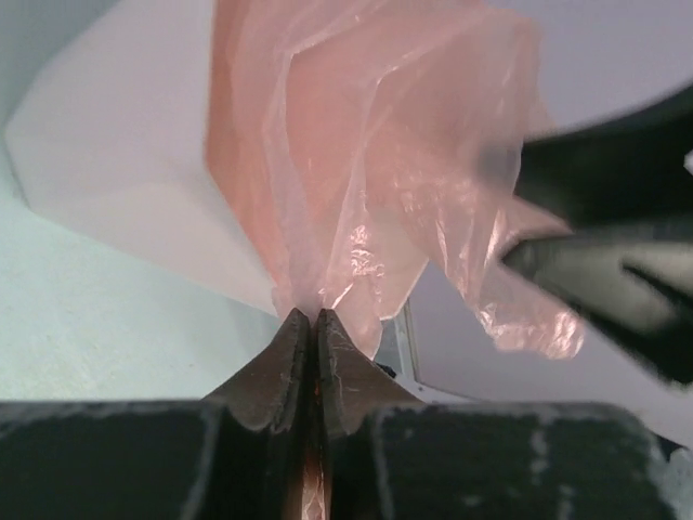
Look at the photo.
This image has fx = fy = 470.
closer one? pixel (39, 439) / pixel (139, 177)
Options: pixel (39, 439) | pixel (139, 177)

pixel (39, 439)

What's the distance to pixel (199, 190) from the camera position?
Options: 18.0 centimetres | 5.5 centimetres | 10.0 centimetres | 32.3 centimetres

18.0 centimetres

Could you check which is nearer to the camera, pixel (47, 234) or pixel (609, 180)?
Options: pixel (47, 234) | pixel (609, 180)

pixel (609, 180)

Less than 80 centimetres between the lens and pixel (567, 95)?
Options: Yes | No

Yes

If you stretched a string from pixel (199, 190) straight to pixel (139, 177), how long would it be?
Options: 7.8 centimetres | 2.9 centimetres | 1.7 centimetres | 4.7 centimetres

4.7 centimetres

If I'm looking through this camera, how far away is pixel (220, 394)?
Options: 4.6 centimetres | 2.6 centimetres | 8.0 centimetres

8.0 centimetres

